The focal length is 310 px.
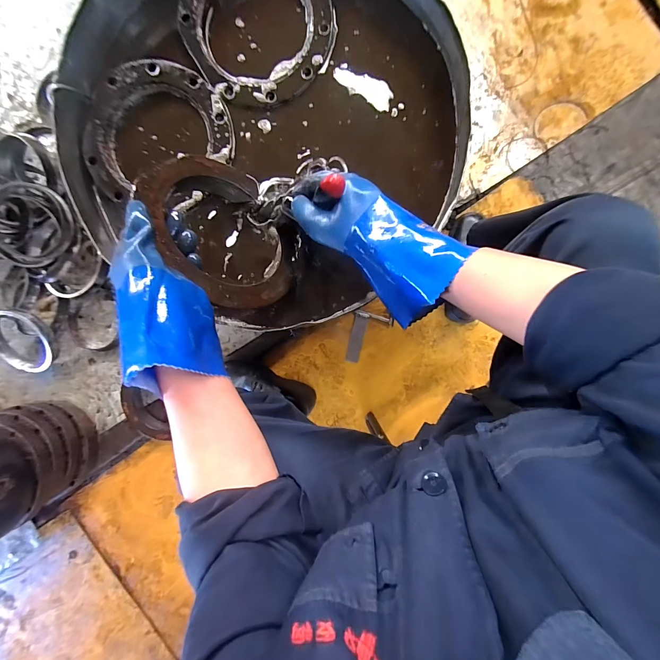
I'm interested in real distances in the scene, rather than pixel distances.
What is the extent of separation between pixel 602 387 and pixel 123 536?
1188 mm

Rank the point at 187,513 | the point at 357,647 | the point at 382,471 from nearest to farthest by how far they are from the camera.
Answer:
1. the point at 357,647
2. the point at 187,513
3. the point at 382,471

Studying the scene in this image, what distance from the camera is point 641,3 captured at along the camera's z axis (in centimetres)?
76.3

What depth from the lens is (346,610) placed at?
8.42 inches

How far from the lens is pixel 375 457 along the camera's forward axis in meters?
0.44

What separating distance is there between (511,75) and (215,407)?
1.04 metres

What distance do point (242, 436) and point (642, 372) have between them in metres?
0.32

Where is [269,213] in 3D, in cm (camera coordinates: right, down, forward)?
(-9.2, -17.9, 47.4)

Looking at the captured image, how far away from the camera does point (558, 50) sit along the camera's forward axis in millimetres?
778

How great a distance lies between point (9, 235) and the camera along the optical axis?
76.9 centimetres

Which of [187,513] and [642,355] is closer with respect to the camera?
[642,355]

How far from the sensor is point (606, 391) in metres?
0.21

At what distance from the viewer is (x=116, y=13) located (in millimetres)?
443

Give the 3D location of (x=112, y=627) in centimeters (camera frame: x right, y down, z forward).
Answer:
(-63.6, 87.1, 90.7)

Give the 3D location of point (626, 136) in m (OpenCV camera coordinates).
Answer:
(0.748, -0.487, 0.782)

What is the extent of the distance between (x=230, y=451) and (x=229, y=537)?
7.2 centimetres

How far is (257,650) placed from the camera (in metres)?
0.20

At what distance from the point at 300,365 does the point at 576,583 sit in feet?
2.34

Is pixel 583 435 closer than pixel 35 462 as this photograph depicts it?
Yes

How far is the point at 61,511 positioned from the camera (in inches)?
35.37

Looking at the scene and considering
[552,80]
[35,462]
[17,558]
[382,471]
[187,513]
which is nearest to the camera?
[187,513]

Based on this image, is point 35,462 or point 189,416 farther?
point 35,462

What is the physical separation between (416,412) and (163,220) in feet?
2.34
